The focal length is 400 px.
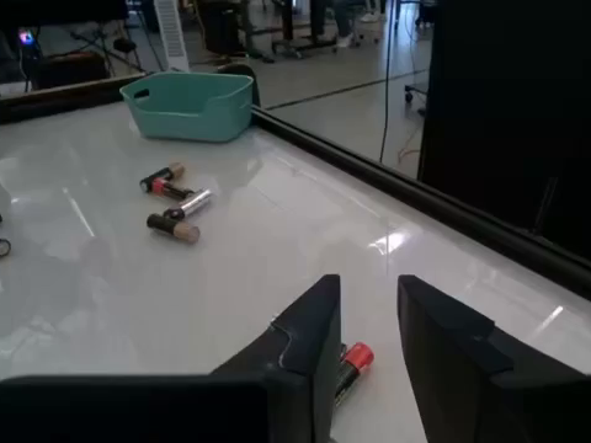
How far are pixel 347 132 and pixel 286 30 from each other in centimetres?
261.1

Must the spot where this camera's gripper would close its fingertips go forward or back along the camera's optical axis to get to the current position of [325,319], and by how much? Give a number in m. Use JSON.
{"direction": "back", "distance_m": 0.030}

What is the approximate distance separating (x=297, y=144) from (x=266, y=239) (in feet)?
0.629

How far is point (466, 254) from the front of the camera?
0.301m

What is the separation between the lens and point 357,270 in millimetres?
295

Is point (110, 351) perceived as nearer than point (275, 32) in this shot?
Yes

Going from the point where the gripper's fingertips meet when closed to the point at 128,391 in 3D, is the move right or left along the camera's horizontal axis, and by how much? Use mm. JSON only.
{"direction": "left", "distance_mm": 35}

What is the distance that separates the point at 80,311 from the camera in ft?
0.920

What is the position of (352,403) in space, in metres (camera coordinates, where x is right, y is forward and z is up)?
(0.030, 0.208, -0.096)

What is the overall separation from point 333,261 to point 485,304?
0.369 ft

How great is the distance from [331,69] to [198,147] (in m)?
3.994

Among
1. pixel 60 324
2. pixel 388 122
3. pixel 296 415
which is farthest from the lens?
pixel 388 122

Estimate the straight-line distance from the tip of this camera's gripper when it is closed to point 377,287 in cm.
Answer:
17.7

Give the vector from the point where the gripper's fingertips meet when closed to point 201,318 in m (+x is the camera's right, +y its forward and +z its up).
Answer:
(-0.081, 0.160, -0.044)

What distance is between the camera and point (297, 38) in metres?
4.849

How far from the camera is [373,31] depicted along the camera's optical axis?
5.008 m

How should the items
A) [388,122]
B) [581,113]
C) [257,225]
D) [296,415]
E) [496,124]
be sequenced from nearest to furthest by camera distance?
[296,415] → [257,225] → [581,113] → [496,124] → [388,122]

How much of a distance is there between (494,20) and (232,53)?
153.87 inches

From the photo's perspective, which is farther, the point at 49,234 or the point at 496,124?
the point at 496,124

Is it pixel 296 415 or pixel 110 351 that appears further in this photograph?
pixel 110 351

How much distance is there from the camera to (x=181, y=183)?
42.8cm

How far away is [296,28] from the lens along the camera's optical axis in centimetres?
483.6

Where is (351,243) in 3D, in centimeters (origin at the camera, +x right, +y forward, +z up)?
(4.6, 32.4, -1.8)

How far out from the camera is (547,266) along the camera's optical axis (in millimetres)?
273

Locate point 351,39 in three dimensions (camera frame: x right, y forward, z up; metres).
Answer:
(0.695, 4.878, 2.235)

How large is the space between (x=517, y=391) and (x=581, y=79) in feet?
4.899

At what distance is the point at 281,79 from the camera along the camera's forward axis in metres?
3.948
